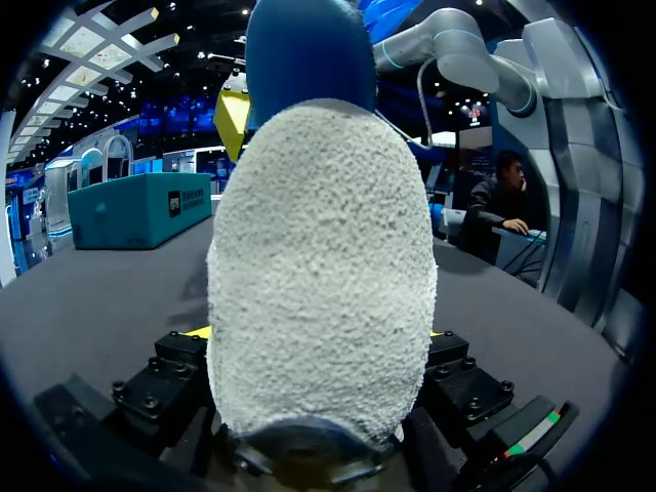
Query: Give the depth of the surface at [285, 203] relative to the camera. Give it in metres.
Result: The surface at [285, 203] sits 0.047 m from the camera.
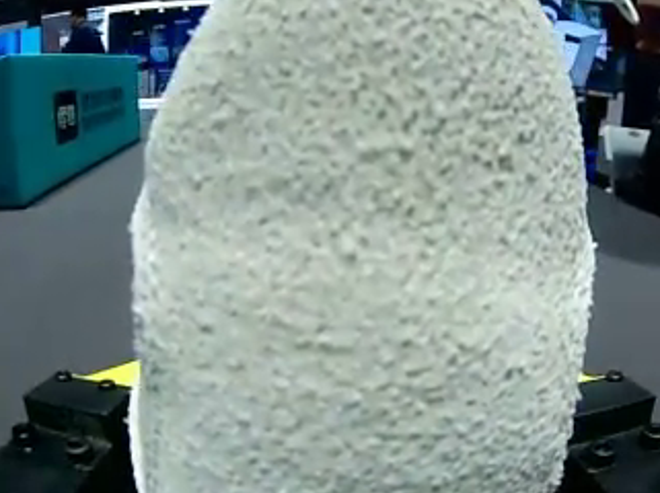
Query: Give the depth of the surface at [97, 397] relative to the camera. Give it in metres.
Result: The surface at [97, 397] sits 0.071 m from the camera.
